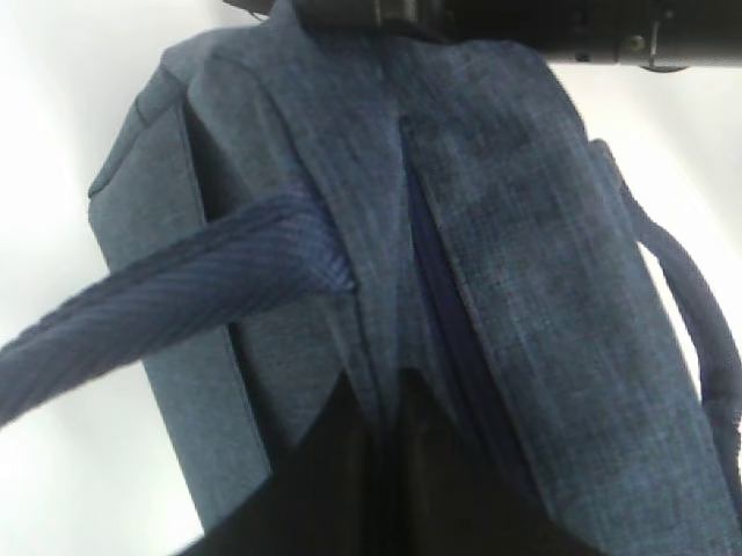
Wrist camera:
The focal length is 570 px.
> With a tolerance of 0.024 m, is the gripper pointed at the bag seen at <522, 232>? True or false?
false
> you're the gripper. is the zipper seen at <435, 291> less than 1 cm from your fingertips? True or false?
false
